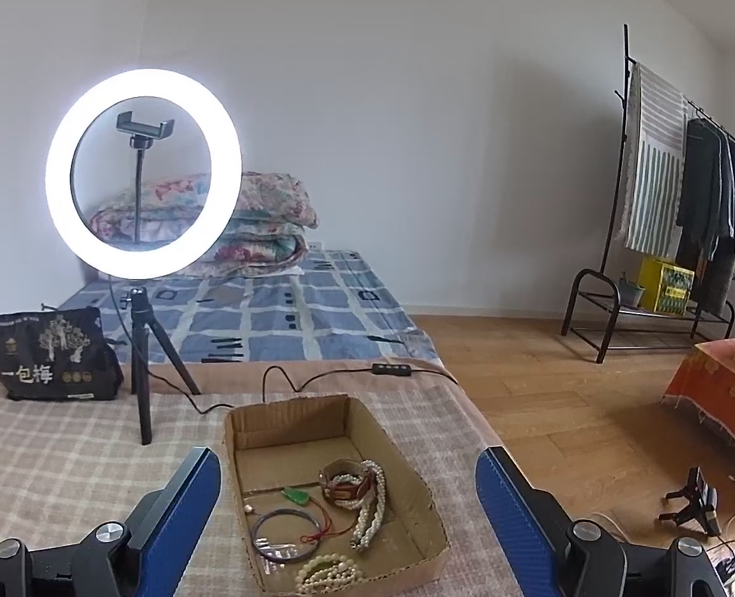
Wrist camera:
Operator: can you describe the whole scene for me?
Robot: it's a bedroom with pale walls and a wooden floor, where a lit ring light on a tripod and an open cardboard box of jewelry sit on a checked cloth. folded floral bedding is stacked on a blue patterned bed cover behind them. on the right there's a dark metal rack with clothes and a striped cloth hanging on it.
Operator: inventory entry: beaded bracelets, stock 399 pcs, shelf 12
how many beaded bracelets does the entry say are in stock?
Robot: the entry lists 399 pcs in stock.
Operator: Depth check: which is nearer the camera, the black snack bag seen at column 49, row 362 or the point at column 595, row 104?
Robot: The black snack bag seen at column 49, row 362
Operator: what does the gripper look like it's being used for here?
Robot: it seems to be set up to pick up or sort the jewelry in the open cardboard box.
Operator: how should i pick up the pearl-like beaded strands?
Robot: gently, without tugging on the strands
